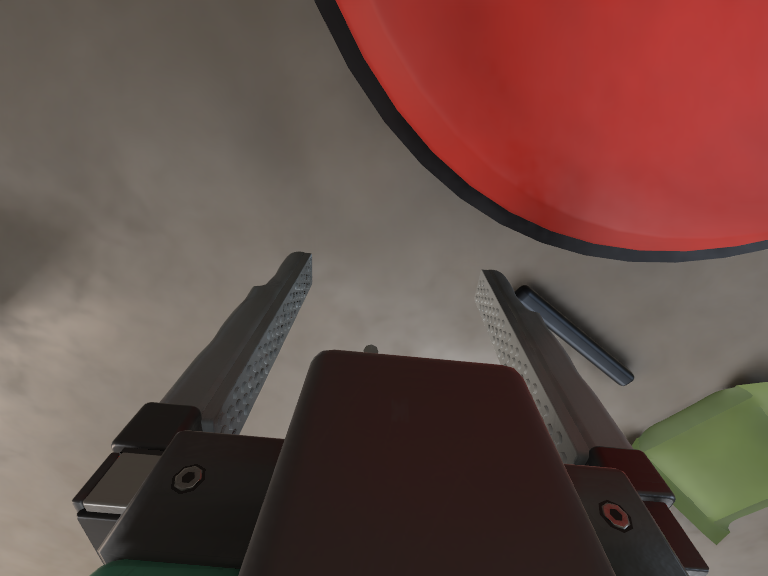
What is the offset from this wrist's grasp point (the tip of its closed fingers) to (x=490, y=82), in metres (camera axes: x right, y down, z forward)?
(0.016, -0.036, -0.099)

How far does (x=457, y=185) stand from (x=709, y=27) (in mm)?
54

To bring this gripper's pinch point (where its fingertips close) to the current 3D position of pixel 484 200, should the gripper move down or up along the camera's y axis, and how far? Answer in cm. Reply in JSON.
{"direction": "up", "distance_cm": 1.8}

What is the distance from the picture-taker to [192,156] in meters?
0.17

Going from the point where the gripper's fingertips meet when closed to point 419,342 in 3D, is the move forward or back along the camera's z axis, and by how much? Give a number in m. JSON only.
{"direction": "forward", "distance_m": 0.058}

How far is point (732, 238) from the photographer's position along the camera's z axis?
0.290 feet

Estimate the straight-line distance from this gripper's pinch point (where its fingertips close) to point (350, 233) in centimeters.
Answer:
4.3

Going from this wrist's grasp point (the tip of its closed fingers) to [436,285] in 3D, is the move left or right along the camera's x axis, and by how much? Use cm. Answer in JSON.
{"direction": "right", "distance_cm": 2.6}

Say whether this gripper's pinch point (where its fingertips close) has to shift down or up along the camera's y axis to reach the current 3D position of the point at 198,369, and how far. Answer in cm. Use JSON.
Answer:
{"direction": "down", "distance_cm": 2.7}

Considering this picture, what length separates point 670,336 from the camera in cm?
22.4

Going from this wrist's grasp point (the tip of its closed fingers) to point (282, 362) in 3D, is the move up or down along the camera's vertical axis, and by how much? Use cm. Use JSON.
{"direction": "down", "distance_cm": 5.7}

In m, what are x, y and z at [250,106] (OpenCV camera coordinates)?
(-0.064, -0.087, 0.165)

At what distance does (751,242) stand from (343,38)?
4.65 inches

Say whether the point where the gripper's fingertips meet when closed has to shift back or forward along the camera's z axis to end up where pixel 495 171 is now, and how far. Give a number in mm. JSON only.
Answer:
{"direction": "back", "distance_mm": 88}

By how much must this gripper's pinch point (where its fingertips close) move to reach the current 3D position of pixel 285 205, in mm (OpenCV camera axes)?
(-59, -39, 18)

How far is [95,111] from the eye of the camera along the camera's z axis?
0.17 metres

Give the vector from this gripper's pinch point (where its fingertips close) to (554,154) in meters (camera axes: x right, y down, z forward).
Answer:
(0.032, -0.024, -0.093)

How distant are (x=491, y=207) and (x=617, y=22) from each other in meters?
0.04

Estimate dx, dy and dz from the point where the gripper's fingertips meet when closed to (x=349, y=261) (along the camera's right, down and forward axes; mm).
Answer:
(-26, -10, 32)

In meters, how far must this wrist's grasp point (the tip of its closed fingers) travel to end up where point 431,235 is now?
0.04
